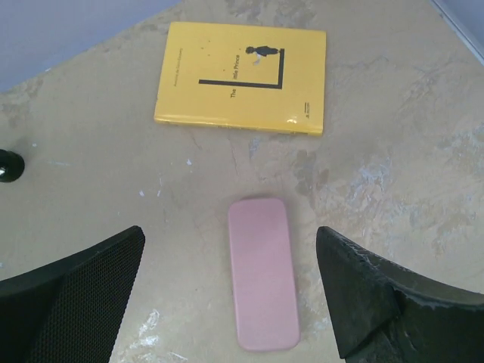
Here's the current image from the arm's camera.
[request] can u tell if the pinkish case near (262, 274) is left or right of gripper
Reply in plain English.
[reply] Compared with the jaws, the pinkish case near (262, 274) is off to the right.
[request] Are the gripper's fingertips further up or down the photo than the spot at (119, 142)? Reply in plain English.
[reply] In the photo, the gripper's fingertips appear further down.
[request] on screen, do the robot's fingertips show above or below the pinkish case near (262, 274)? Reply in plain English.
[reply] The robot's fingertips appear above the pinkish case near (262, 274) in the photo.
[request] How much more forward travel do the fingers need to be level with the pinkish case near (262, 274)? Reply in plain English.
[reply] Only counting the approach direction, the pinkish case near (262, 274) is forward of the fingertip plane by 6.9cm.
